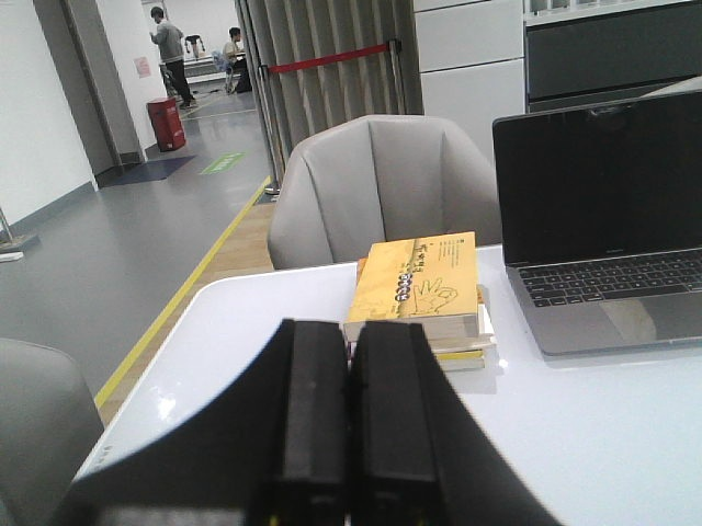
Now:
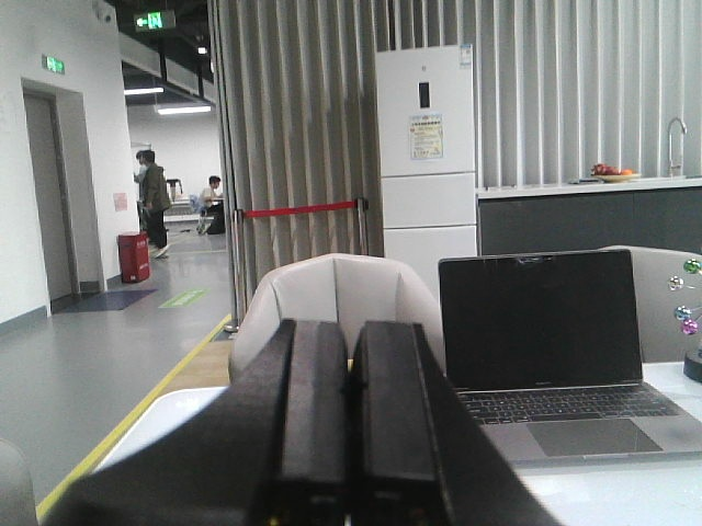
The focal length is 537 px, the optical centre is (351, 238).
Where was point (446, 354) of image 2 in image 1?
[503, 225]
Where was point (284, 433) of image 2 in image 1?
on the gripper
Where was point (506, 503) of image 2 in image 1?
on the gripper
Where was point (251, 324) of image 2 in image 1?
[286, 202]
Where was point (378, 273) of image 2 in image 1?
[420, 134]
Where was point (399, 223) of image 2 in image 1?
[438, 64]
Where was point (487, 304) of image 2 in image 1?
[551, 167]
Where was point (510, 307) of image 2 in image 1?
[579, 169]
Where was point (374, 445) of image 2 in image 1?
on the gripper
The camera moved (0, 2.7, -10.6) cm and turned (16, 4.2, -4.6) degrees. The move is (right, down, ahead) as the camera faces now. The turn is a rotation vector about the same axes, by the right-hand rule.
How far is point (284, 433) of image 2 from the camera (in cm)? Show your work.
In image 1: it moves with the camera, so can't triangulate
Depth by eye: about 8.0 cm
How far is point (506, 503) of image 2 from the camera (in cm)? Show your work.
In image 1: it moves with the camera, so can't triangulate
Depth by eye: about 6.7 cm
